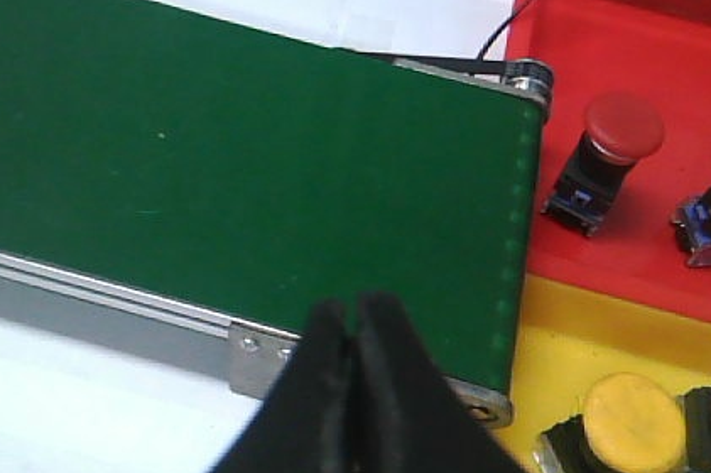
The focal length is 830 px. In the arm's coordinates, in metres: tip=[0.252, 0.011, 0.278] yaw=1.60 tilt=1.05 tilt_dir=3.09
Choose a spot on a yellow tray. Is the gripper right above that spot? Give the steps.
Yellow tray: at (553, 343)
Where the gripper would land: below the picture
Offset right in the picture ≈ 0.124 m
Offset up in the picture ≈ 0.128 m
Picture right, in the arm's axes = (cos(yaw), sin(yaw)) = (cos(1.60), sin(1.60)) = (-0.029, 1.000)
Picture up, in the arm's axes = (-sin(yaw), cos(yaw)) = (-1.000, -0.029)
Move = offset right * picture right + offset up * picture up = 0.124 * (-0.029, 1.000) + 0.128 * (-1.000, -0.029) = (-0.132, 0.120) m
Target = tip + move = (0.252, 0.011) + (-0.132, 0.120) = (0.120, 0.131) m
Distance to move = sqrt((-0.132)^2 + 0.120^2) = 0.178 m
Lined up (within 0.02 m)? 0.178 >= 0.02, so no
